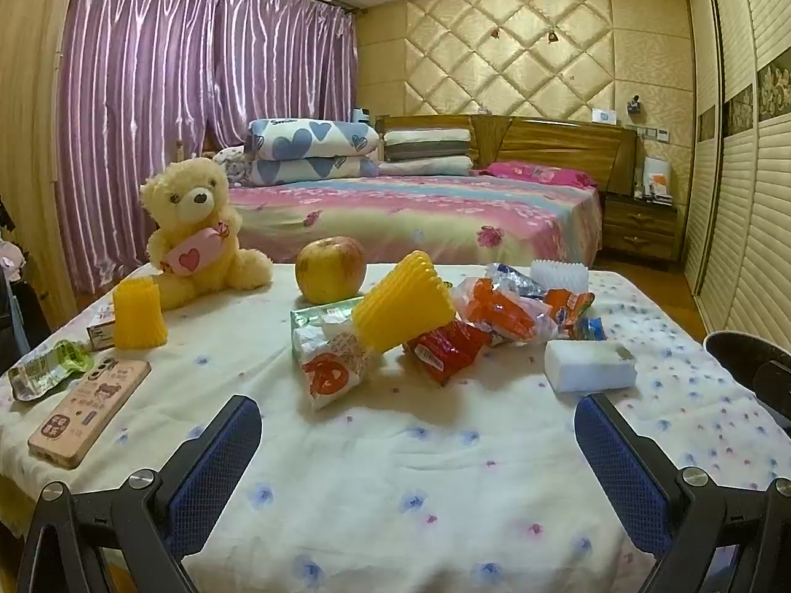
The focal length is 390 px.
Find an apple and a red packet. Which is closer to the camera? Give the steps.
Apple: at (331, 267), depth ≈ 44.4 cm
Red packet: at (445, 351), depth ≈ 32.9 cm
Compare the depths: 32.9 < 44.4
Answer: red packet
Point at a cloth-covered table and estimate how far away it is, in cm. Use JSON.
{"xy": [414, 483], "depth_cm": 22.5}
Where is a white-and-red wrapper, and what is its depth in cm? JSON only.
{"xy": [331, 369], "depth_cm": 27.5}
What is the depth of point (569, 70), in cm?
239.0
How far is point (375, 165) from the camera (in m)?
2.114
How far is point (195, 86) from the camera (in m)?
1.887
